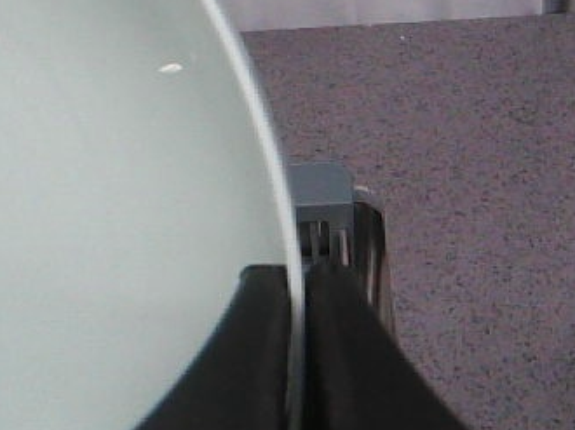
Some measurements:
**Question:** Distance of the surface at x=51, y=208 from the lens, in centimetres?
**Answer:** 15.7

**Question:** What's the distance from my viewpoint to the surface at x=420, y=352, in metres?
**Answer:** 0.479

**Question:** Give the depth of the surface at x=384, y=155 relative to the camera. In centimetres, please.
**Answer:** 57.7

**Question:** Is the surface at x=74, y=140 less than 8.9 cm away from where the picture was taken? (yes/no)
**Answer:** no

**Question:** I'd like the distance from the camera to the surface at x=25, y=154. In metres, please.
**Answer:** 0.156

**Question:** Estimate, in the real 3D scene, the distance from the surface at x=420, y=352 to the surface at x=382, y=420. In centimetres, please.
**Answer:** 40.7

